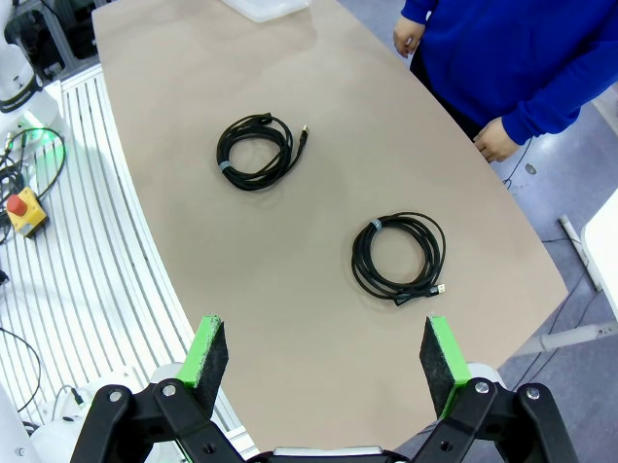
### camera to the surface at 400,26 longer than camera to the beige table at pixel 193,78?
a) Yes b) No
a) Yes

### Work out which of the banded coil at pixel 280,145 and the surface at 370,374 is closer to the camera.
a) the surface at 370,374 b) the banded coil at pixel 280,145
a) the surface at 370,374

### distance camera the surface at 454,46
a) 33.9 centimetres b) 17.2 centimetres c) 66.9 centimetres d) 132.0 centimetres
c) 66.9 centimetres

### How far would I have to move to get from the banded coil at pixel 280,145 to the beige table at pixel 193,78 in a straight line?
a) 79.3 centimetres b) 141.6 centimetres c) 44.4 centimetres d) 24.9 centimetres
d) 24.9 centimetres

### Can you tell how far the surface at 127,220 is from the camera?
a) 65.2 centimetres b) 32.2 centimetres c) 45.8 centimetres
a) 65.2 centimetres

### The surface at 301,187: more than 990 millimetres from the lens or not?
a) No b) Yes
a) No

